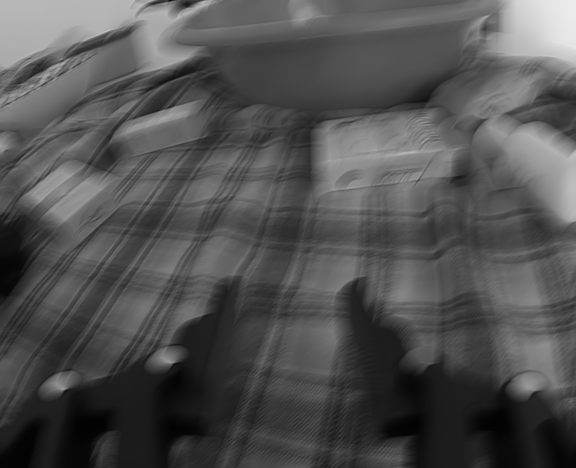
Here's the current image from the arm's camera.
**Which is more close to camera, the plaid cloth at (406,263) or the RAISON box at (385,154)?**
The plaid cloth.

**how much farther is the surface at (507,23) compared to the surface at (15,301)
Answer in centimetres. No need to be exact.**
93 centimeters.

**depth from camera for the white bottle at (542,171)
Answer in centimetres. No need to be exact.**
15 centimeters.

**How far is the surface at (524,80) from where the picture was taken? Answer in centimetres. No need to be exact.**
21 centimeters.

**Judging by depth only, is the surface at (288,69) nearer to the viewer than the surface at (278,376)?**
No.

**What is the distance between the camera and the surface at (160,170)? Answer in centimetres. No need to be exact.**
29 centimeters.

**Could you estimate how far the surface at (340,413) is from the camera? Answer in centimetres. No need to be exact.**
13 centimeters.

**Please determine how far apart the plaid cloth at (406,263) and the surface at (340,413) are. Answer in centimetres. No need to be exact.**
8 centimeters.

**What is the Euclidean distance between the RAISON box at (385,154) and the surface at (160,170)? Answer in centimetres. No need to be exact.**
19 centimeters.

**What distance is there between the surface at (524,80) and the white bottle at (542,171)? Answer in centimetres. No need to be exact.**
11 centimeters.

